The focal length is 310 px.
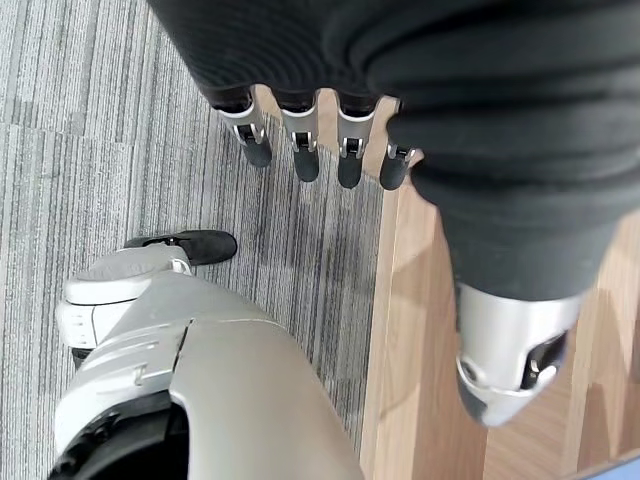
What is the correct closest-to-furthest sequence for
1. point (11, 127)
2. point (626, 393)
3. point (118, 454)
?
point (118, 454), point (626, 393), point (11, 127)

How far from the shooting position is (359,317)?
705 mm

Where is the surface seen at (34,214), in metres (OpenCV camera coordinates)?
(-0.452, -0.066, 0.484)

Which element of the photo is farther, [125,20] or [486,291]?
[125,20]

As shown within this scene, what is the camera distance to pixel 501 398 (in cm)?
7.6

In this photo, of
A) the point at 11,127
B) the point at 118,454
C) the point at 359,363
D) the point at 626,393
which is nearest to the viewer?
the point at 118,454

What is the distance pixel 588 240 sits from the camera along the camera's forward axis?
0.178ft

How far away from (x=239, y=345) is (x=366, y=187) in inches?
23.78

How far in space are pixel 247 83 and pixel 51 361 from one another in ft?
2.016

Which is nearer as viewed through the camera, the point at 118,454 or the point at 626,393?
the point at 118,454

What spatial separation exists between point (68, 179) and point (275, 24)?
0.596 m

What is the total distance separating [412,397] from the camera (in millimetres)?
692

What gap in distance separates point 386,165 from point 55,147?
57.5cm

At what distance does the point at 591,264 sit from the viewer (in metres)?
0.057

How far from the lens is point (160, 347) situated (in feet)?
0.449

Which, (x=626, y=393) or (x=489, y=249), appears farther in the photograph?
(x=626, y=393)

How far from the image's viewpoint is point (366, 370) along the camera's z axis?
28.28 inches

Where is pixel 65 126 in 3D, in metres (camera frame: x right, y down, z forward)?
(-0.411, -0.205, 0.493)

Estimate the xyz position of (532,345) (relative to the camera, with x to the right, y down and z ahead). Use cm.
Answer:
(4.5, 1.9, 6.8)

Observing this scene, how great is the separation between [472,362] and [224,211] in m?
0.563

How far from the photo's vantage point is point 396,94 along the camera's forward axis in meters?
0.063

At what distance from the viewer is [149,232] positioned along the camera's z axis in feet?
1.769

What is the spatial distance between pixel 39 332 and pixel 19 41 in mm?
447
